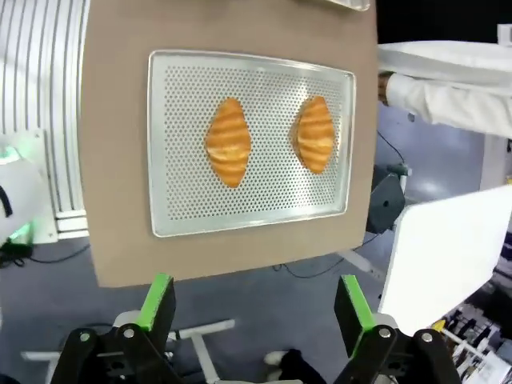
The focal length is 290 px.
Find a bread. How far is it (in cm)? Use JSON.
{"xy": [228, 138], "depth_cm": 44.4}
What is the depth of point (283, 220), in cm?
56.2
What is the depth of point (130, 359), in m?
0.077
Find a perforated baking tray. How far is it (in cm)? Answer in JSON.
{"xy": [189, 82], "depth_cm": 43.9}
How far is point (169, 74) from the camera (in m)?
0.424
